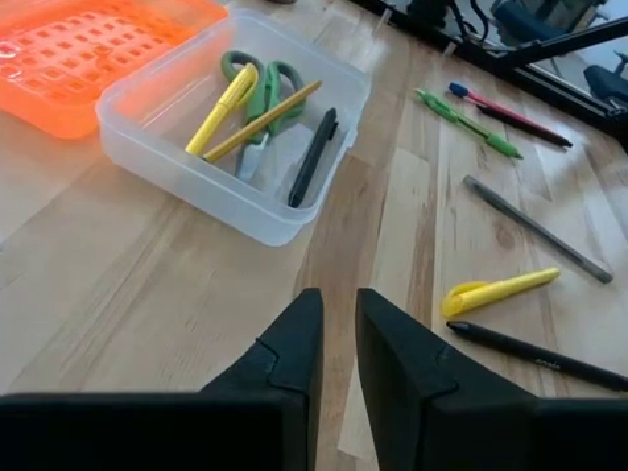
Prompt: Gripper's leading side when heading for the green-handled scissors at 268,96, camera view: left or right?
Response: left

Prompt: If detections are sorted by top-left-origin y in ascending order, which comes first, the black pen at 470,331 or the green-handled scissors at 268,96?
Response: the green-handled scissors

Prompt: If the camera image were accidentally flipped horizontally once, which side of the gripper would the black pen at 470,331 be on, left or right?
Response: left

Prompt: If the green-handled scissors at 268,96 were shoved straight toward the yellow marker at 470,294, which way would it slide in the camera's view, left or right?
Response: right

